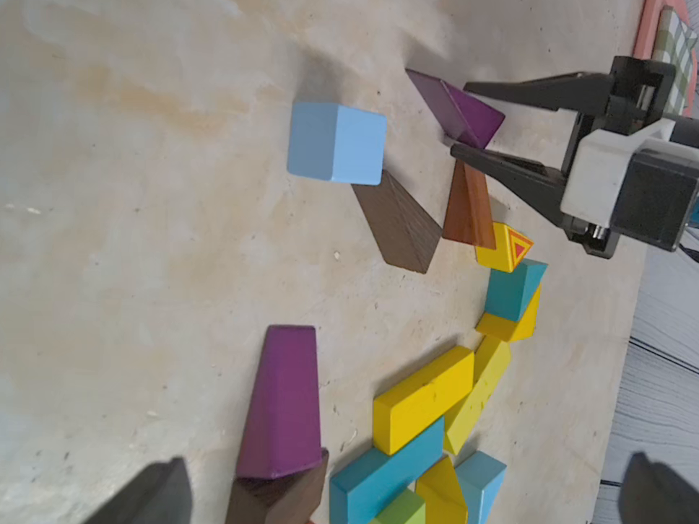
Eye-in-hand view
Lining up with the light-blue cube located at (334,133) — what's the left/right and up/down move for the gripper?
It needs 2.3 cm left and 2.2 cm up.

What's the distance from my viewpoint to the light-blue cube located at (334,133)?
Close to 19.8 cm.

